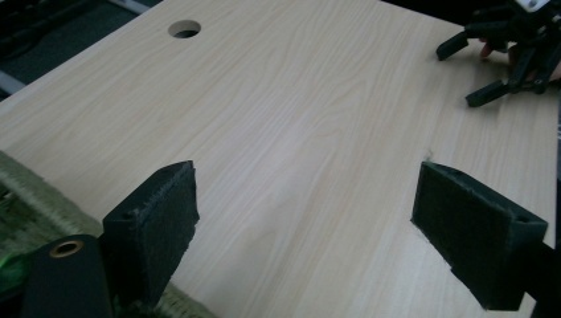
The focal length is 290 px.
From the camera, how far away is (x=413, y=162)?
31.6 centimetres

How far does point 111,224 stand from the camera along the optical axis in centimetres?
6.2

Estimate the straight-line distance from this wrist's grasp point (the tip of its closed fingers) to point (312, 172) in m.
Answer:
0.192

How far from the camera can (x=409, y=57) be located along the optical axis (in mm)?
420

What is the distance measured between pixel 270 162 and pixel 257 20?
27.1 cm

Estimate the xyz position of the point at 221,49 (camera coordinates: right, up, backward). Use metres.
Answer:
(-0.085, 0.158, -0.413)

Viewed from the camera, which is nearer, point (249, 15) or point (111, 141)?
point (111, 141)

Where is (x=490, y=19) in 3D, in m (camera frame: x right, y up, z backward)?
(0.272, 0.182, -0.370)

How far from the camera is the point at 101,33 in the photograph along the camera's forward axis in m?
1.514

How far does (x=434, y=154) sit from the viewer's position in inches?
12.75

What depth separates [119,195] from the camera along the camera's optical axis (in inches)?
11.07

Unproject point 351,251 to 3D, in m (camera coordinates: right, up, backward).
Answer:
(0.064, -0.083, -0.260)

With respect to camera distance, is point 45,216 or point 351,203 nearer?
point 45,216

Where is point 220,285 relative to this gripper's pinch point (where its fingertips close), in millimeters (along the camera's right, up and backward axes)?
(-60, -98, -126)

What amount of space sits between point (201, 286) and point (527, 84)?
409mm

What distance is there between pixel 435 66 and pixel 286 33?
0.224m

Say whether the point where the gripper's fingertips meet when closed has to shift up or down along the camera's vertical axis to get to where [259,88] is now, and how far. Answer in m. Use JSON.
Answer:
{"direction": "up", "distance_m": 0.099}

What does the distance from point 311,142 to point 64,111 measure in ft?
0.971

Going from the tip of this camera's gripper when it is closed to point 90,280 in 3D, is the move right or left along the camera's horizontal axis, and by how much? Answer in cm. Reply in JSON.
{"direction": "left", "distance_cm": 4.5}

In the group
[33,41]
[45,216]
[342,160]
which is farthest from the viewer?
[33,41]

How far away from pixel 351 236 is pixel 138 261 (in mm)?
231

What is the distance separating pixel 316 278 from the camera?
246 millimetres

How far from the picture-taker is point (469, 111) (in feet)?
1.191

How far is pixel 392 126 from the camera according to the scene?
344 millimetres

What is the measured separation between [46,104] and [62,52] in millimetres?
1429

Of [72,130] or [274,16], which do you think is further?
[274,16]

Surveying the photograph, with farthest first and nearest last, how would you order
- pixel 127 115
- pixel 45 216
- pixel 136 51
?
1. pixel 136 51
2. pixel 127 115
3. pixel 45 216
